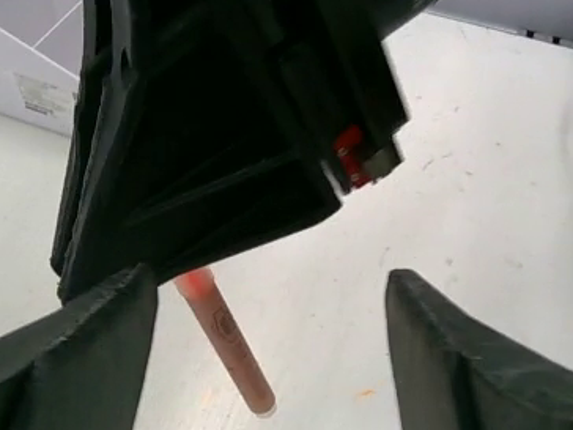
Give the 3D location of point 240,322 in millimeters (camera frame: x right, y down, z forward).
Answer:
(-33, 75, 437)

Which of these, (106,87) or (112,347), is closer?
(112,347)

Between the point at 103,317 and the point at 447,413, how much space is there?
64 millimetres

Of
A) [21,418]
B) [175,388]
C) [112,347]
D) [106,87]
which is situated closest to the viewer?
[21,418]

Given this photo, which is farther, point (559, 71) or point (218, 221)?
point (559, 71)

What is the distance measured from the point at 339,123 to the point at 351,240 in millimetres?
345

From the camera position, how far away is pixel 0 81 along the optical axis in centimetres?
51.2

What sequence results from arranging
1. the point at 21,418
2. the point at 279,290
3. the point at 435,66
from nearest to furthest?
the point at 21,418 < the point at 279,290 < the point at 435,66

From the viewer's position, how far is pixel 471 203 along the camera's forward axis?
520mm

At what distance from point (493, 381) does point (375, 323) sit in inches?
14.61

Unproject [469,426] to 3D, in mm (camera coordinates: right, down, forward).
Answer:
(24, 28, 81)

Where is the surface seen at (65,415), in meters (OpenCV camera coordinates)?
(-0.035, 0.031, 0.097)

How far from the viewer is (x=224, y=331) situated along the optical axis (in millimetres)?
209

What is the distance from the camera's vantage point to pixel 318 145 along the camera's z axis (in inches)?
5.87

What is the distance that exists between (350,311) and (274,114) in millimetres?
326

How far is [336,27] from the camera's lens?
0.410 ft

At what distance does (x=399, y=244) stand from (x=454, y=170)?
102 mm

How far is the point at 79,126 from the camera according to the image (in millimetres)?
161

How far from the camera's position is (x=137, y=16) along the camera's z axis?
11.7 centimetres

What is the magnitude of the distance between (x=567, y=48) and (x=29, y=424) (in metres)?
0.71

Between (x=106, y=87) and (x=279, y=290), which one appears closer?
(x=106, y=87)

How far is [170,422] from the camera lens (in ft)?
1.28

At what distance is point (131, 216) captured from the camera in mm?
157
